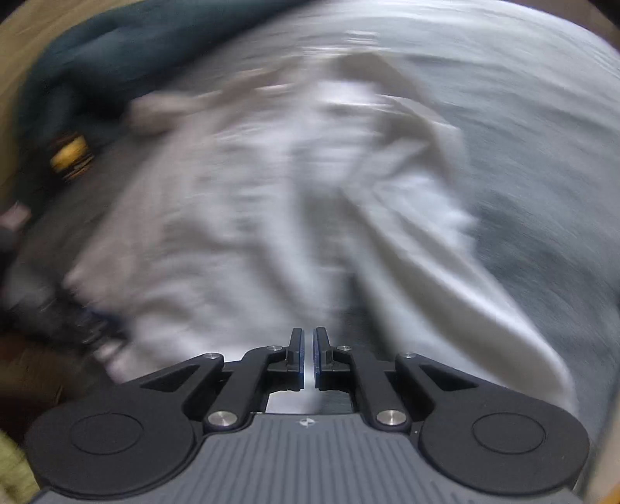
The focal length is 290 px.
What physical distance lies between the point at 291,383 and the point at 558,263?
0.21 m

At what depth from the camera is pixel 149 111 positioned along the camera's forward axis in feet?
1.68

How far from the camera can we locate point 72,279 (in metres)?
0.33

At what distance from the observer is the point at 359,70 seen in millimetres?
342

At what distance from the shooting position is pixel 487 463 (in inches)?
1.49

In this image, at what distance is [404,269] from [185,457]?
17.0 cm

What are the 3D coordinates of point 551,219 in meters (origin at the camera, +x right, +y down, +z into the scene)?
(0.202, -0.040, 0.180)

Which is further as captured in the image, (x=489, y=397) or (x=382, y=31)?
(x=382, y=31)

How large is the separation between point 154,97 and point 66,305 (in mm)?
572

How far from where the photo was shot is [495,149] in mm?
229

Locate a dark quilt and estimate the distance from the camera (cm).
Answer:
[101,78], 52.3 cm

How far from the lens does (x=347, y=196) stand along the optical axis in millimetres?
229

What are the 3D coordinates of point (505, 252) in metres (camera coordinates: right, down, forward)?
(0.146, -0.011, 0.182)

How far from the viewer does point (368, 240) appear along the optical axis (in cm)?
20.8

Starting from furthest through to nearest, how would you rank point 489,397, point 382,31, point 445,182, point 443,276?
point 382,31 → point 445,182 → point 443,276 → point 489,397

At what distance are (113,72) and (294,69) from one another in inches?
23.08

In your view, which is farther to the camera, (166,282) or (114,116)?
(114,116)

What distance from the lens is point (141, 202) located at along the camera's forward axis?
35.2 centimetres
